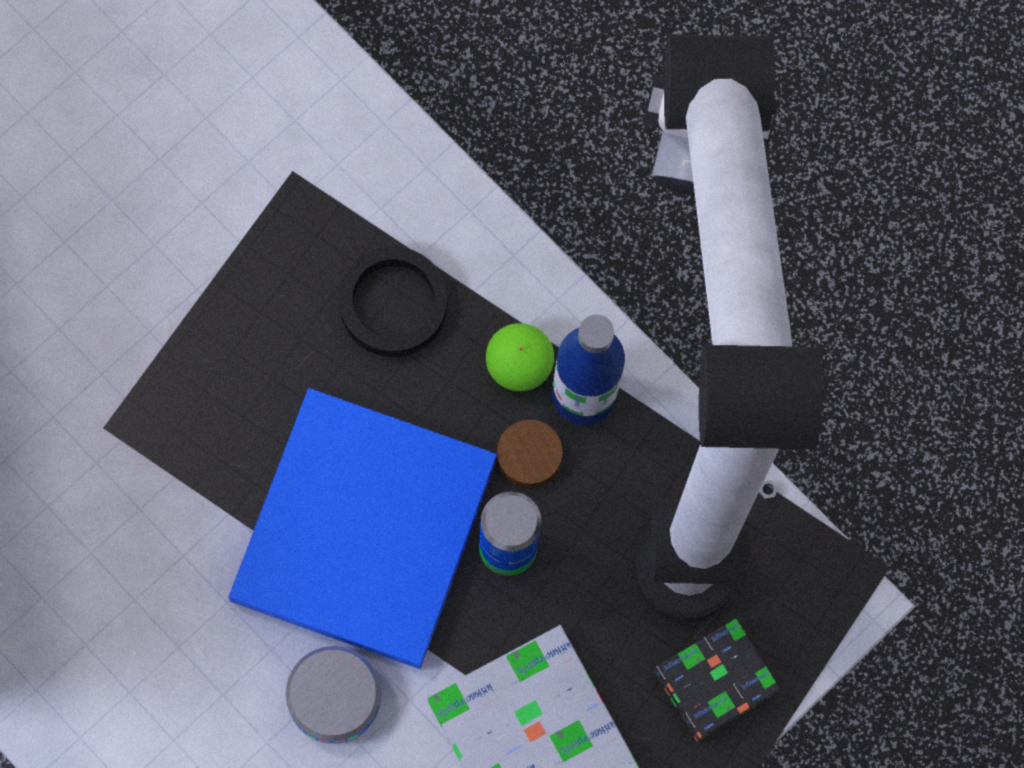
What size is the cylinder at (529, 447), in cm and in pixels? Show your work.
Physical size ≈ 6.3 cm
Edge pixels: (529, 420), (529, 487)
Size in the image = 487 - 420 = 67 px
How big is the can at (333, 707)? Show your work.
Physical size ≈ 8.7 cm
Edge pixels: (333, 646), (333, 743)
Size in the image = 743 - 646 = 97 px
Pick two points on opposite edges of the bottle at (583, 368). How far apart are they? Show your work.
Physical size ≈ 5.7 cm
Edge pixels: (556, 362), (620, 377)
Size in the image = √((620 - 556)² + (377 - 362)²) = 66 px
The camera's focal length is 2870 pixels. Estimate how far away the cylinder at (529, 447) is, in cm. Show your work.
Depth = focal length · physical size / size in the image = 2870 · 6.3 / 67 = 269.9 cm
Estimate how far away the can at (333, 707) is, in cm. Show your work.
Depth = focal length · physical size / size in the image = 2870 · 8.7 / 97 = 257.4 cm
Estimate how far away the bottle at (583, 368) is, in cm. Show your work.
Depth = focal length · physical size / size in the image = 2870 · 5.7 / 66 = 247.9 cm
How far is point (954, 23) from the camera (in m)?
3.653
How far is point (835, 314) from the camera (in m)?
3.559
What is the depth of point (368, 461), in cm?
263.2
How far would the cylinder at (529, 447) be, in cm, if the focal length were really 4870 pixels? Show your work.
Depth = focal length · physical size / size in the image = 4870 · 6.3 / 67 = 457.9 cm
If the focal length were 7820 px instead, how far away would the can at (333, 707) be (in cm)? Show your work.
Depth = focal length · physical size / size in the image = 7820 · 8.7 / 97 = 701.4 cm
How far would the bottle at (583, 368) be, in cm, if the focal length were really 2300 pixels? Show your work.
Depth = focal length · physical size / size in the image = 2300 · 5.7 / 66 = 198.6 cm
